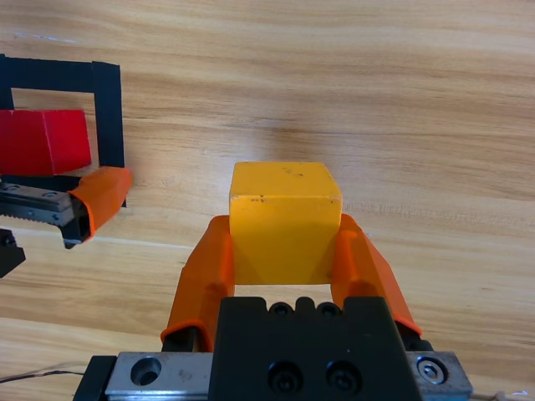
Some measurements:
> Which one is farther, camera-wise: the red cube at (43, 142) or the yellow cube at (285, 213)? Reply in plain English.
Of the red cube at (43, 142) and the yellow cube at (285, 213), the one farther from the camera is the red cube.
